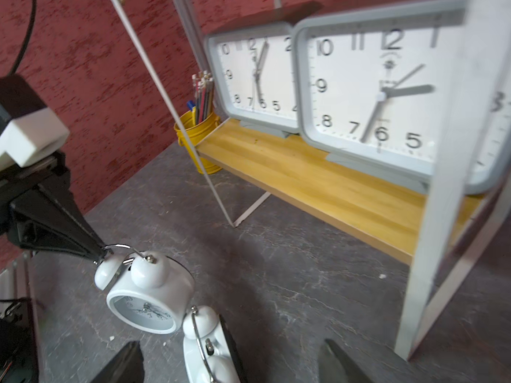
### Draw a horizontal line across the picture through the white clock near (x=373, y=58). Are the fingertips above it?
No.

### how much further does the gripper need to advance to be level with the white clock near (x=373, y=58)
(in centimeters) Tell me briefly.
About 13.0 cm along the axis.

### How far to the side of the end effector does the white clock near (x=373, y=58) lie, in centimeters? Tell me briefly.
Around 9.7 cm to the right.

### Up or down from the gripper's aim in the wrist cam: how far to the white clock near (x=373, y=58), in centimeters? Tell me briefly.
Looks like 10.2 cm up.

